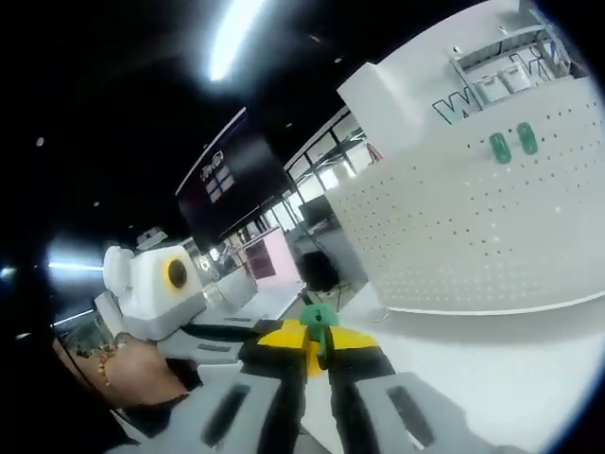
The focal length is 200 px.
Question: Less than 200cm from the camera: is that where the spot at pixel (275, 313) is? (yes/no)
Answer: yes

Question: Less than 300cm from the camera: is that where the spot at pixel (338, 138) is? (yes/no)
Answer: no

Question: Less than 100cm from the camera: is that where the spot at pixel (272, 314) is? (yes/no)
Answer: yes

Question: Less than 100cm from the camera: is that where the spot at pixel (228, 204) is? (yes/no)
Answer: yes

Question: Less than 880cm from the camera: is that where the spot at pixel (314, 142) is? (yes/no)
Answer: yes

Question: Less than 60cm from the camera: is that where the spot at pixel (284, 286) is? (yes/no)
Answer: no

